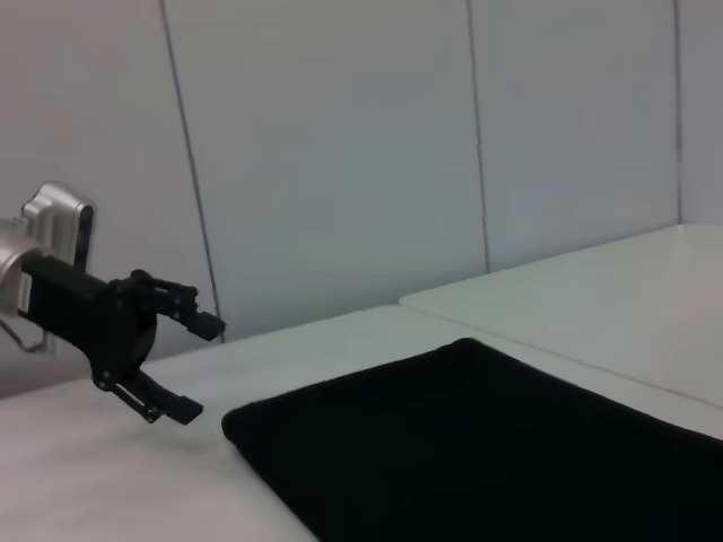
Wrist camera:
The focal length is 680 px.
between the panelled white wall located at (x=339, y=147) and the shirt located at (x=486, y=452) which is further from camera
The panelled white wall.

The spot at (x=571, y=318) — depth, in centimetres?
75.0 cm.

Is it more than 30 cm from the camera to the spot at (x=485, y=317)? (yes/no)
Yes.

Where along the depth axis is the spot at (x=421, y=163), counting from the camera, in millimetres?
950 mm.

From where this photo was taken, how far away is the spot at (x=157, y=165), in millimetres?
809 mm.

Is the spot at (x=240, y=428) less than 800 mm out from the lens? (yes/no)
Yes.

